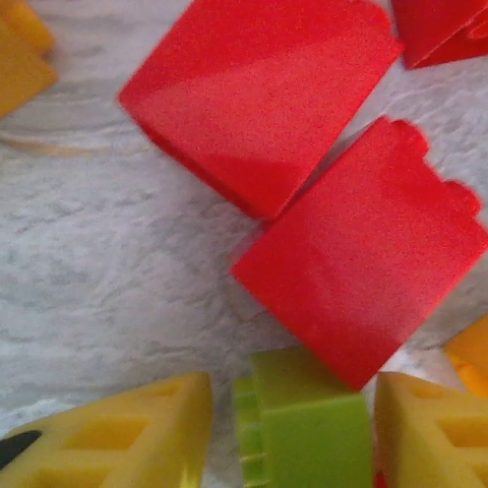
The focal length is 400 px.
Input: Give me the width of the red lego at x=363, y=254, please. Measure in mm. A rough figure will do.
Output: 38
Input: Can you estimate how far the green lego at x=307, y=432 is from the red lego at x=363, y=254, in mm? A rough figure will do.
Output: 32
